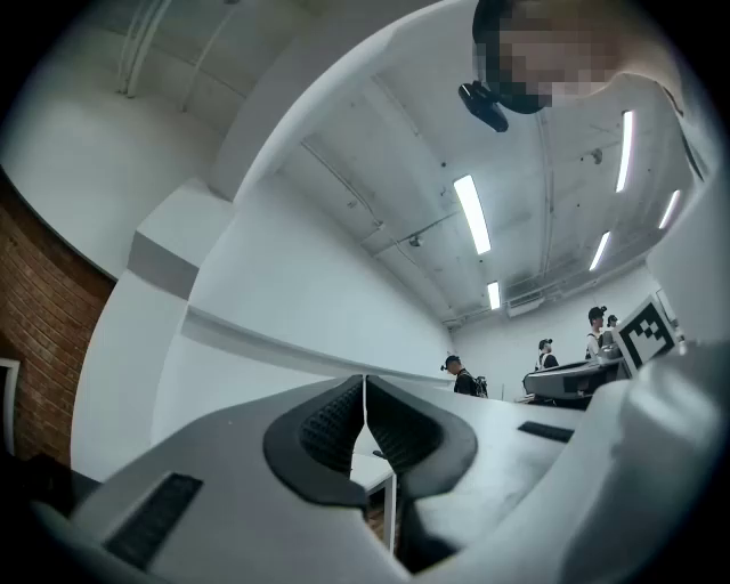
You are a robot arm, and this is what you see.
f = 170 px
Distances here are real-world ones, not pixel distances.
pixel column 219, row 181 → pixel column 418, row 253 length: 275 cm
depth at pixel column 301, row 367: 126 cm
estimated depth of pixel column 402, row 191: 194 cm
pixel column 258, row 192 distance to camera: 130 cm
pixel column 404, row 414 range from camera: 7 cm
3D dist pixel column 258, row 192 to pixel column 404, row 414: 182 cm
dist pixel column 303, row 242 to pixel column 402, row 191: 136 cm
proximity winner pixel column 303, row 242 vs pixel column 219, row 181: Pixel column 219, row 181
